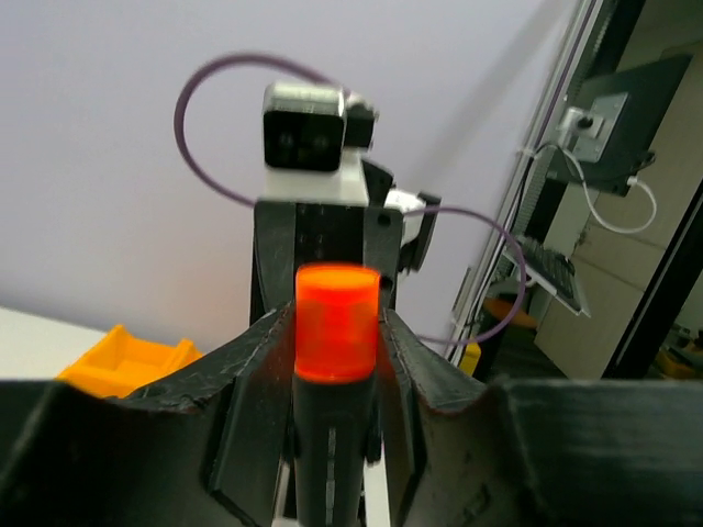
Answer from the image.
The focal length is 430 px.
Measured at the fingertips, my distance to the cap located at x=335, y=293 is 2 centimetres.
